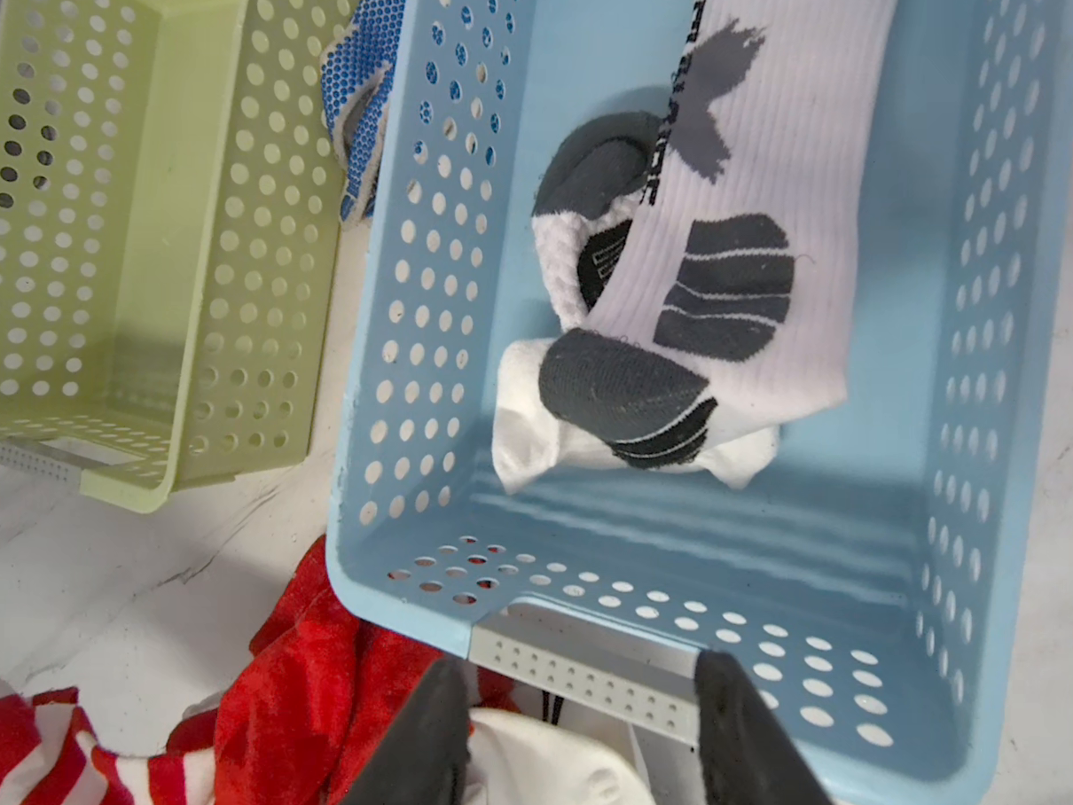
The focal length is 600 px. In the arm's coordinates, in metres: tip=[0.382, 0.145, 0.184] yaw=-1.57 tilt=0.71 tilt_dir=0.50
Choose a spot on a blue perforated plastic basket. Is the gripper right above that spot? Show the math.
Blue perforated plastic basket: at (1025, 290)
Going straight down, the gripper lands at: (731, 538)
Error right in the image ≈ 0.085 m
Error up in the image ≈ 0.072 m
Image right, in the arm's axes = (cos(yaw), sin(yaw)) = (cos(-1.57), sin(-1.57)) = (0.001, -1.000)
Image up, in the arm's axes = (-sin(yaw), cos(yaw)) = (1.000, 0.001)
Move = error right × image right + error up × image up = 0.085 × (0.001, -1.000) + 0.072 × (1.000, 0.001) = (0.072, -0.085) m
Target = tip + move = (0.382, 0.145) + (0.072, -0.085) = (0.454, 0.060) m
Length of the move = √(0.072² + (-0.085)²) = 0.111 m
Lined up (within 0.02 m)? 0.111 ≥ 0.02, so no
